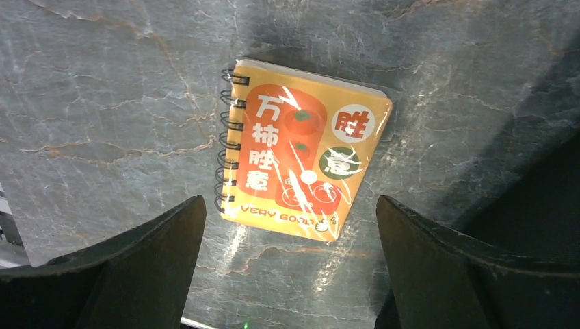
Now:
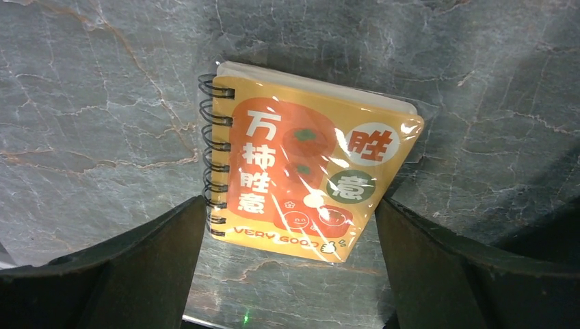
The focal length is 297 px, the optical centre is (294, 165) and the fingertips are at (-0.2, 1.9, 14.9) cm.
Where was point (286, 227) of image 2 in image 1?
[286, 204]
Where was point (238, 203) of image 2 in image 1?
[246, 180]
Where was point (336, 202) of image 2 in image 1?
[327, 178]
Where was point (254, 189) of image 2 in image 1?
[260, 166]
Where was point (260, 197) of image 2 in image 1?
[265, 174]
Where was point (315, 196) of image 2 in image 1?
[310, 172]
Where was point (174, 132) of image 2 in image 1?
[194, 121]
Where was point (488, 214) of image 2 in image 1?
[453, 187]
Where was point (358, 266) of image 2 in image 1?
[349, 248]
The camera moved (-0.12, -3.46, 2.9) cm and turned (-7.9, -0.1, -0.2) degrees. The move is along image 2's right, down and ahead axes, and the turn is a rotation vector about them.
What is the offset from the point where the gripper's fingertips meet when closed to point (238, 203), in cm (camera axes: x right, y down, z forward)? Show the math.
Same point in image 1: (246, 180)
Lens distortion: small
Without the rotation = (246, 180) rotated by (7.9, 0.1, 0.2) degrees = (246, 139)
Disparity in y = 139 - 203 = -64 px
Pixels from centre = 139 - 165 = -26 px
Depth = (focal length * move down - pixels from centre * move ahead) / disparity = (297 * (-3.46) - (-26) * 2.9) / (-64) = (-1027.62 - (-75.4)) / (-64) = -952.22 / (-64) = 14.9 cm
Right of the camera = (x - centre x) * depth / focal length = (238 - 294) * 14.9 / 297 = -2.8 cm
Down from the camera = (y - centre y) * depth / focal length = (203 - 165) * 14.9 / 297 = 1.9 cm
From the fingertips = (right, down, depth) - fingertips = (-2.8, 1.9, 14.9) - (-0.2, 1.9, 14.9) = (-2.6, 0.0, 0.0) cm
Between the fingers? maybe
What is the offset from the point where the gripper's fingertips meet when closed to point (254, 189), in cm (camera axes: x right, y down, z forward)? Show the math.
Same point in image 1: (260, 166)
Lens distortion: small
Without the rotation = (260, 166) rotated by (7.9, 0.1, 0.2) degrees = (260, 125)
Disparity in y = 125 - 189 = -64 px
Pixels from centre = 125 - 165 = -40 px
Depth = (focal length * move down - pixels from centre * move ahead) / disparity = (297 * (-3.46) - (-40) * 2.9) / (-64) = (-1027.62 - (-116)) / (-64) = -911.62 / (-64) = 14.2 cm
Right of the camera = (x - centre x) * depth / focal length = (254 - 294) * 14.2 / 297 = -1.9 cm
Down from the camera = (y - centre y) * depth / focal length = (189 - 165) * 14.2 / 297 = 1.1 cm
From the fingertips = (right, down, depth) - fingertips = (-1.9, 1.1, 14.2) - (-0.2, 1.9, 14.9) = (-1.7, -0.8, -0.7) cm
Between the fingers? yes
